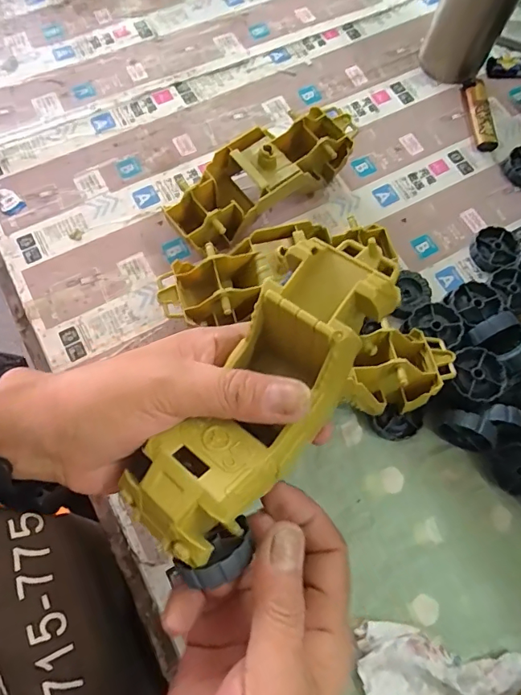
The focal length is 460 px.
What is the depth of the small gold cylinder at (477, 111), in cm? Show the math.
Edges: (471, 80), (487, 152)
Real span ≈ 7.1 cm
Apparent span = sqrt((487 - 471)^2 + (152 - 80)^2) = 74 px
Distance = focal length * real span / apparent span = 460 * 7.1 / 74 = 44.1 cm
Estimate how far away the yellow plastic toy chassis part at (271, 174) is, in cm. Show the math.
Edges: (174, 229), (349, 115)
Real span ≈ 17.3 cm
Apparent span = sqrt((349 - 174)^2 + (229 - 115)^2) = 209 px
Distance = focal length * real span / apparent span = 460 * 17.3 / 209 = 38.1 cm
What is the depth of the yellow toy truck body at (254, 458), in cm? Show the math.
Edges: (367, 227), (172, 558)
Real span ≈ 18.2 cm
Apparent span = sqrt((367 - 172)^2 + (558 - 227)^2) = 384 px
Distance = focal length * real span / apparent span = 460 * 18.2 / 384 = 21.8 cm
